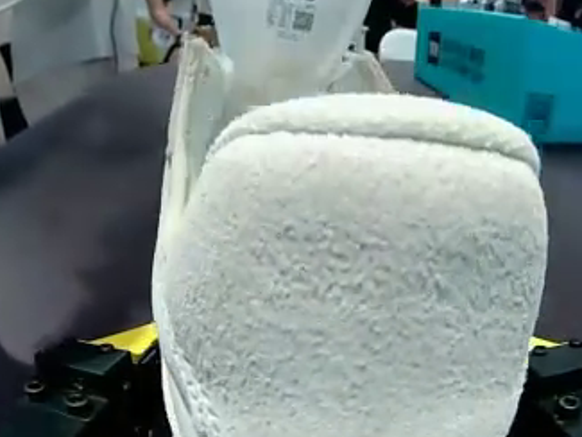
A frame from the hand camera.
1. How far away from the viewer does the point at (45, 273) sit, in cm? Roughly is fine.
About 20 centimetres
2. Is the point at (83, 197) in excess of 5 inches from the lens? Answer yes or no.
Yes
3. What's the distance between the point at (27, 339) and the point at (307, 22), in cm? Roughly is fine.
About 21 centimetres
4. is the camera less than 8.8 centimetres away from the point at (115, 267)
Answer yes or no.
No
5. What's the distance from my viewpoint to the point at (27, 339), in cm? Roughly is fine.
About 15 centimetres
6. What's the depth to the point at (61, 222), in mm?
About 243 millimetres
